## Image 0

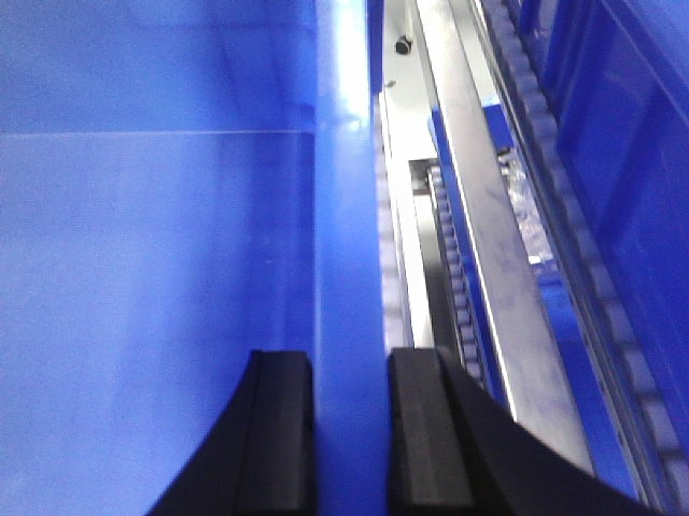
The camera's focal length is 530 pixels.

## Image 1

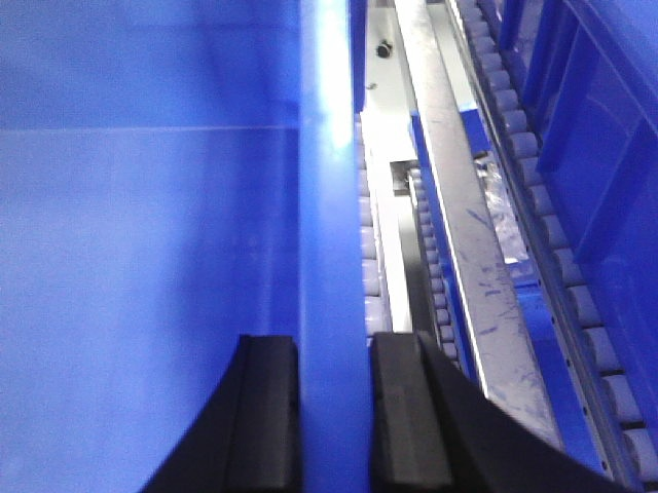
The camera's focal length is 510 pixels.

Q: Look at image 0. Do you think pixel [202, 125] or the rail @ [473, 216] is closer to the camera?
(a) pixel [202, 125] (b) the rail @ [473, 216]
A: (a)
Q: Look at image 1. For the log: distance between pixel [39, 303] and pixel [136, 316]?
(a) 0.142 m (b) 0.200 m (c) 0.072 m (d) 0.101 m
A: (c)
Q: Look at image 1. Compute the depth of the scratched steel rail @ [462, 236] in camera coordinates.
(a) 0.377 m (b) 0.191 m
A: (a)
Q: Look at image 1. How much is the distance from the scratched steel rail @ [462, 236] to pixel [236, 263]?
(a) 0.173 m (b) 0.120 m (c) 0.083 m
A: (a)
